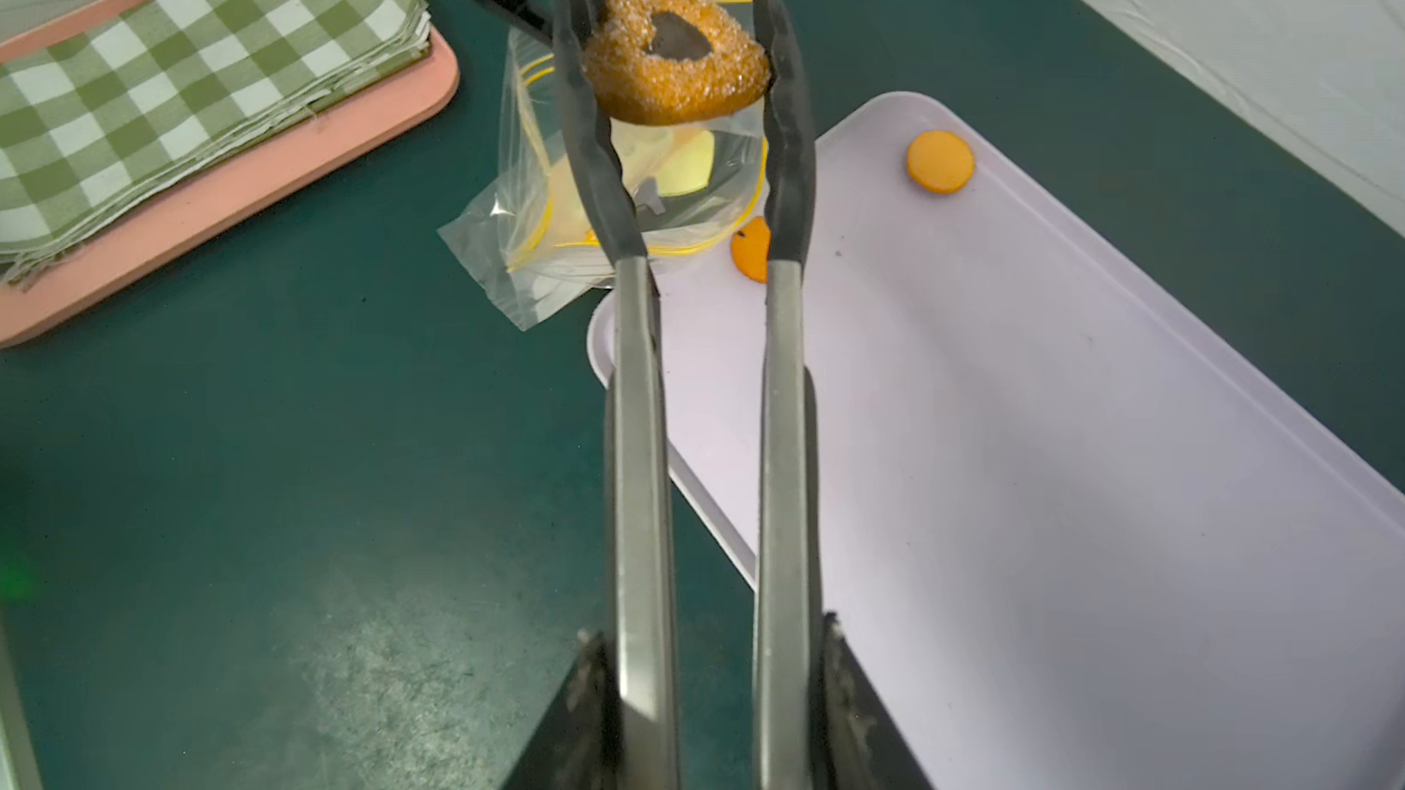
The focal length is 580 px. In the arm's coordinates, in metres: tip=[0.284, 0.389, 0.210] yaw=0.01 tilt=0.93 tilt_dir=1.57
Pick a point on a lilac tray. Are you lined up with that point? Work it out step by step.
Lilac tray: at (1112, 465)
Where the gripper would land if lowered vertically: (705, 661)
Gap right in the picture ~ 0.211 m
Gap up in the picture ~ 0.086 m
Picture right, in the arm's axes = (cos(yaw), sin(yaw)) = (cos(0.01), sin(0.01)) = (1.000, 0.010)
Picture up, in the arm's axes = (-sin(yaw), cos(yaw)) = (-0.010, 1.000)
Move = gap right * picture right + gap up * picture up = 0.211 * (1.000, 0.010) + 0.086 * (-0.010, 1.000) = (0.210, 0.088) m
New position = tip + move = (0.284, 0.389) + (0.210, 0.088) = (0.494, 0.477) m
Length of the move = sqrt(0.210**2 + 0.088**2) = 0.228 m
Lined up (within 0.02 m)? 0.228 >= 0.02, so no
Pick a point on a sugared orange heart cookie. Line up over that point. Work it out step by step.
Sugared orange heart cookie: at (675, 59)
Where the gripper would land if lowered vertically: (705, 661)
Gap right in the picture ~ -0.009 m
Gap up in the picture ~ 0.115 m
Picture right, in the arm's axes = (cos(yaw), sin(yaw)) = (cos(0.01), sin(0.01)) = (1.000, 0.010)
Picture up, in the arm's axes = (-sin(yaw), cos(yaw)) = (-0.010, 1.000)
Move = gap right * picture right + gap up * picture up = -0.009 * (1.000, 0.010) + 0.115 * (-0.010, 1.000) = (-0.010, 0.115) m
New position = tip + move = (0.284, 0.389) + (-0.010, 0.115) = (0.274, 0.504) m
Length of the move = sqrt((-0.010)**2 + 0.115**2) = 0.115 m
Already lined up (within 0.02 m)? 0.115 >= 0.02, so no
